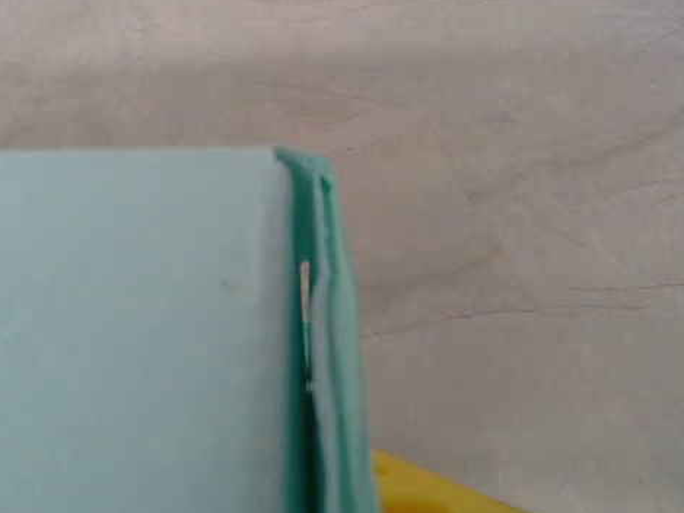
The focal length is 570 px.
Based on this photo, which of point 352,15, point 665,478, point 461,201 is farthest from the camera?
point 352,15

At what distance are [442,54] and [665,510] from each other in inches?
6.85

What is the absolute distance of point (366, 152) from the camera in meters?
0.223

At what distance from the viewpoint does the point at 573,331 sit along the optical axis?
0.187 m

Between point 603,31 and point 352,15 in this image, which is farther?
point 352,15

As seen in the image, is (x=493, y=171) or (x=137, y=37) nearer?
(x=493, y=171)

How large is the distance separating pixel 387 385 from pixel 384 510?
119 mm

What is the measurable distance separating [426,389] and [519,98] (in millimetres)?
115

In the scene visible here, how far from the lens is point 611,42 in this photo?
22.4cm

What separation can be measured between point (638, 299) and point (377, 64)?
0.432 ft

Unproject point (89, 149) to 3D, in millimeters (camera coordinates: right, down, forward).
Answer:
(-112, -48, 246)

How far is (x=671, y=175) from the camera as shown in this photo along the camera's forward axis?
0.201 metres

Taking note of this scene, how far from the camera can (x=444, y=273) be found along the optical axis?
20.1 centimetres

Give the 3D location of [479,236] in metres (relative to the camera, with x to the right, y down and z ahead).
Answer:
(0.047, -0.007, 0.204)

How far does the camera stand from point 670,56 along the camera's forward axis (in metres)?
0.218

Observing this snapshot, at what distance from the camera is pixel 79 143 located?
0.250 metres

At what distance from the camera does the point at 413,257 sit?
20.5 cm

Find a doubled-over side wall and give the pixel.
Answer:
[323,384]
